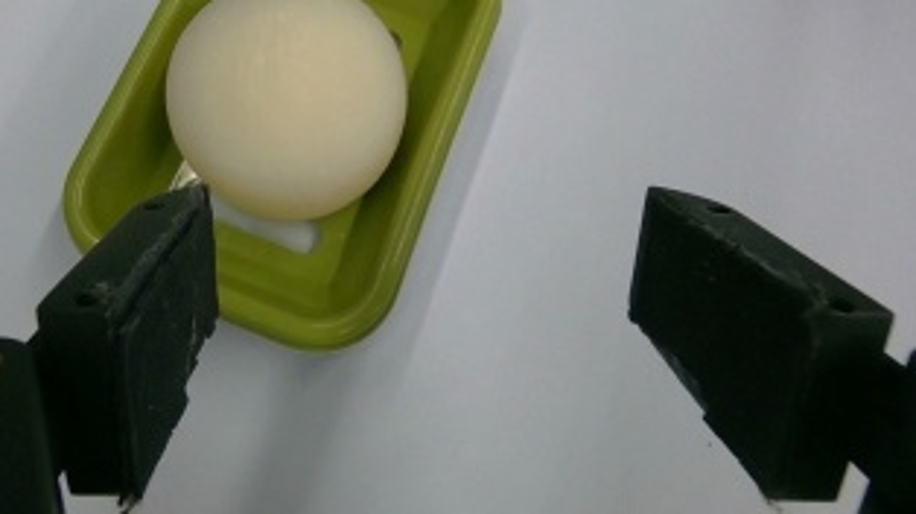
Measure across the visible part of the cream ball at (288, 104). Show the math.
Actual size: about 6.7 cm
Edge pixels: (196, 13), (370, 186)
Size in the image = sqrt((370 - 196)^2 + (186 - 13)^2) = 245 px
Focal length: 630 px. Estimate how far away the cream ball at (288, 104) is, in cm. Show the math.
Distance from the camera = focal length * actual size / size in the image = 630 * 6.7 / 245 = 17.2 cm
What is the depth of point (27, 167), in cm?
20.4
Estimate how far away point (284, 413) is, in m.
0.186
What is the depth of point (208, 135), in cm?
16.6
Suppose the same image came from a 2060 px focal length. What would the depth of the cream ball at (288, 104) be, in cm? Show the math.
Distance from the camera = focal length * actual size / size in the image = 2060 * 6.7 / 245 = 56.3 cm
